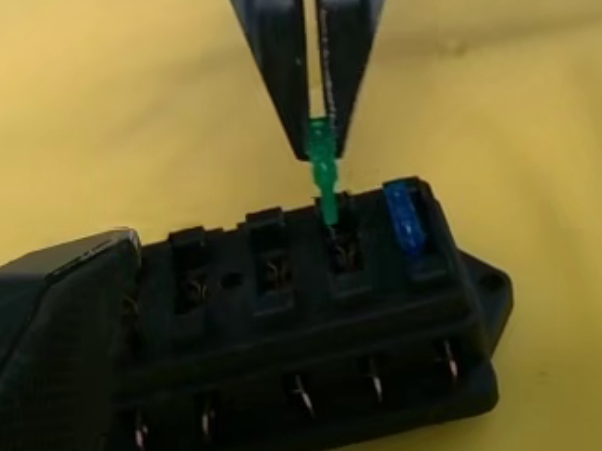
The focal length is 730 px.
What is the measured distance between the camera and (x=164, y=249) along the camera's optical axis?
0.513ft

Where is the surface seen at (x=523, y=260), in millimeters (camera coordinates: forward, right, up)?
(172, 52, -8)

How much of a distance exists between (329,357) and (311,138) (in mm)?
43

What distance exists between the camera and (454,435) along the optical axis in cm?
14.6

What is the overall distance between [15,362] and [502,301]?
0.364 feet

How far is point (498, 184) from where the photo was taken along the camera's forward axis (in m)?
0.19

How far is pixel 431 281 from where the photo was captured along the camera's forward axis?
135 millimetres

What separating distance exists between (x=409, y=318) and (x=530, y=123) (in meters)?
0.10

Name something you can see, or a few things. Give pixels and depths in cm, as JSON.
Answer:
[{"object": "seated blue fuse", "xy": [404, 216], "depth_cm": 14.3}]

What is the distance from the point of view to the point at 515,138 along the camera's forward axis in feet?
0.67

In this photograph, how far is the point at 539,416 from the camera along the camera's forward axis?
0.472 ft

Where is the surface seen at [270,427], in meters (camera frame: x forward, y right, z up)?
(0.145, -0.006, -0.040)

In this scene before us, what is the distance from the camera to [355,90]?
5.64 inches

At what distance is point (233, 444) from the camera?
0.476 ft
